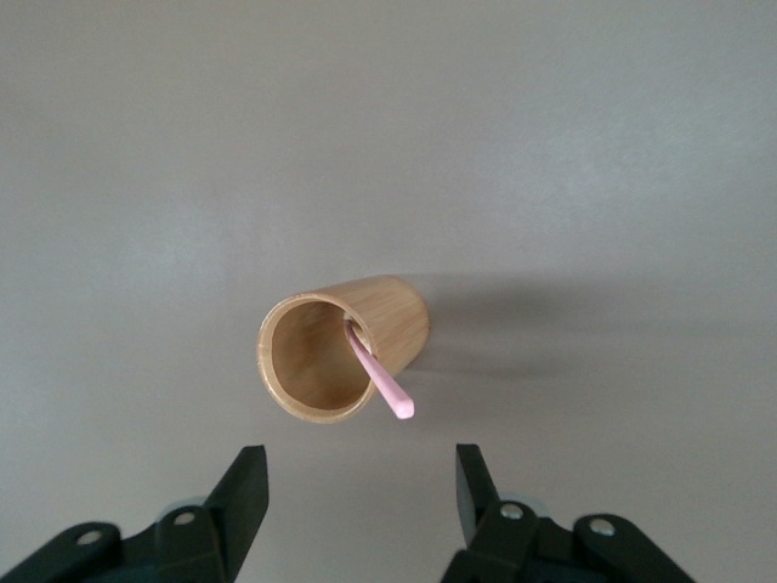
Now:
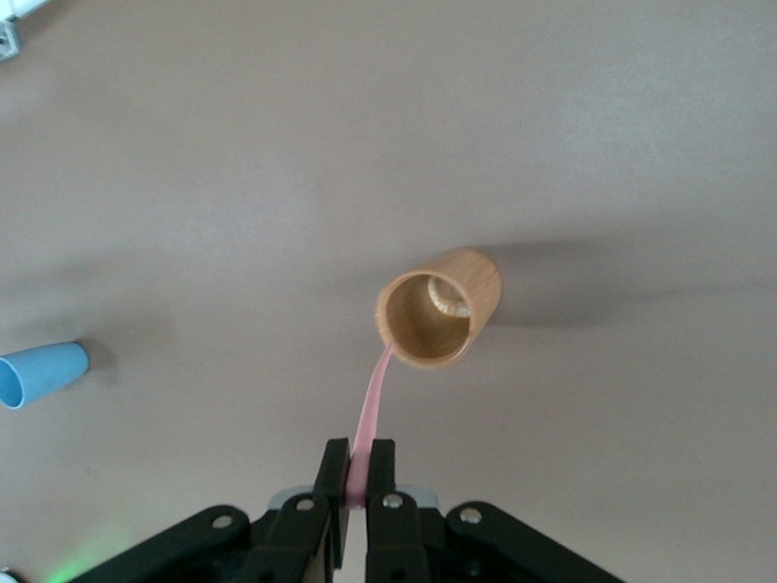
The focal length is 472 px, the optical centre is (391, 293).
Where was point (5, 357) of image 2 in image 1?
out of view
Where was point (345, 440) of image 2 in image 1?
on the gripper
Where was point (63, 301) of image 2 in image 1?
out of view
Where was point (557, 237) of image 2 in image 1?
[493, 268]
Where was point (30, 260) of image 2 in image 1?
out of view
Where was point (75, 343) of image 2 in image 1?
out of view
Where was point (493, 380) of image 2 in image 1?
[416, 440]
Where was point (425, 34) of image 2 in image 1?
[348, 29]
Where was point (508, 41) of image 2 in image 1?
[439, 39]
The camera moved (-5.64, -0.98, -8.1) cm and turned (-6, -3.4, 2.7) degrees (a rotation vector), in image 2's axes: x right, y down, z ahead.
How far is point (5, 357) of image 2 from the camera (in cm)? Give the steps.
In image 1: out of view, so can't triangulate
Estimated depth ~ 64.3 cm
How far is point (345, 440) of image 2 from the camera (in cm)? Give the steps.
In image 1: it moves with the camera, so can't triangulate
Estimated depth ~ 15.8 cm
